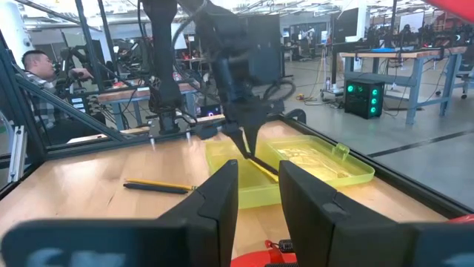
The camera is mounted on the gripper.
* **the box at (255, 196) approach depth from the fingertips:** 212 mm
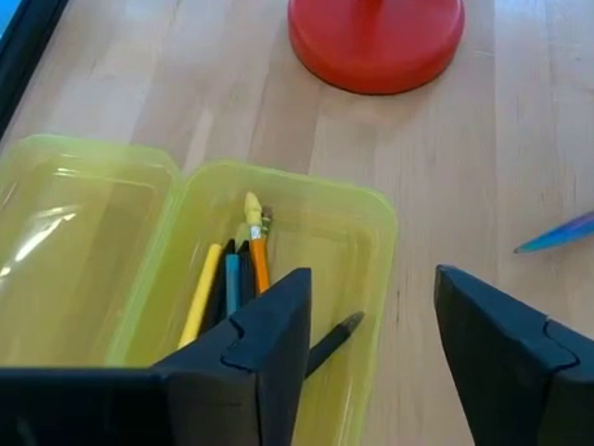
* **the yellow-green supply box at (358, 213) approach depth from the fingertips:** 192 mm
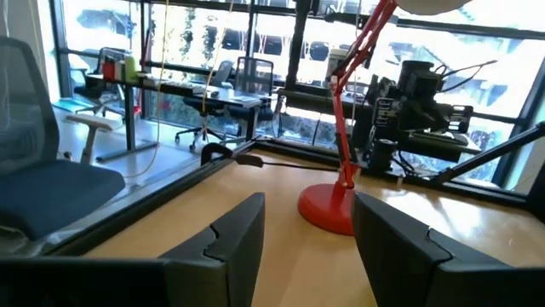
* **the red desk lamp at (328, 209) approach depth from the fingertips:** 321 mm
